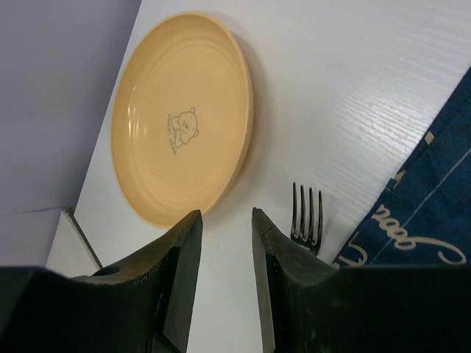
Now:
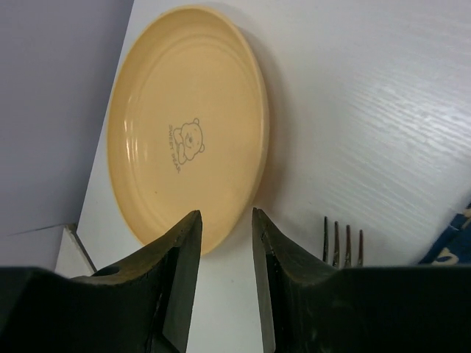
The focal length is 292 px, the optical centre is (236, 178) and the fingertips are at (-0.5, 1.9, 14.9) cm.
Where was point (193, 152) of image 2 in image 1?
[188, 137]
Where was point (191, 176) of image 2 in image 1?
[186, 157]
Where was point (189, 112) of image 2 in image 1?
[187, 102]
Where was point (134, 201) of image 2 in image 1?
[133, 181]
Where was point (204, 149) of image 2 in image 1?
[198, 134]
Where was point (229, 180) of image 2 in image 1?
[219, 159]
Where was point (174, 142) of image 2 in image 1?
[171, 128]
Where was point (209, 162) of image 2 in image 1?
[202, 145]
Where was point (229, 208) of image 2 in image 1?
[218, 181]
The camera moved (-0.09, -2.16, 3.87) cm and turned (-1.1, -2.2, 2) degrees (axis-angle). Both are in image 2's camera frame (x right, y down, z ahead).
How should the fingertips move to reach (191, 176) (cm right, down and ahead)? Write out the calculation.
Same point in image 1: (186, 157)
Lens distortion: small
Corrected for the turn = (186, 157) rotated by (1.1, 2.2, -2) degrees = (197, 153)
Parallax in y = 153 - 176 = -23 px
Pixels from centre = 153 - 178 = -25 px
Depth = (focal length * move down - pixels from centre * move ahead) / parallax = (292 * (-2.16) - (-25) * 3.87) / (-23) = (-630.72 - (-96.75)) / (-23) = -533.97 / (-23) = 23.2 cm
Right of the camera = (x - centre x) * depth / focal length = (191 - 236) * 23.2 / 292 = -3.6 cm
Down from the camera = (y - centre y) * depth / focal length = (176 - 178) * 23.2 / 292 = -0.2 cm
From the fingertips = (right, down, depth) - fingertips = (-3.6, -0.2, 23.2) - (-0.5, 1.9, 14.9) = (-3.1, -2.1, 8.3) cm
Between the fingers? no
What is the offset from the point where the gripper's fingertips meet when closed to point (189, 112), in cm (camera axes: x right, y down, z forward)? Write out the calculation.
Same point in image 1: (187, 102)
Lens distortion: small
Corrected for the turn = (187, 102) rotated by (1.1, 2.2, -2) degrees = (196, 98)
Parallax in y = 98 - 112 = -14 px
Pixels from centre = 98 - 178 = -80 px
Depth = (focal length * move down - pixels from centre * move ahead) / parallax = (292 * (-2.16) - (-80) * 3.87) / (-14) = (-630.72 - (-309.6)) / (-14) = -321.12 / (-14) = 22.9 cm
Right of the camera = (x - centre x) * depth / focal length = (189 - 236) * 22.9 / 292 = -3.7 cm
Down from the camera = (y - centre y) * depth / focal length = (112 - 178) * 22.9 / 292 = -5.2 cm
From the fingertips = (right, down, depth) - fingertips = (-3.7, -5.2, 22.9) - (-0.5, 1.9, 14.9) = (-3.2, -7.1, 8.0) cm
Between the fingers? no
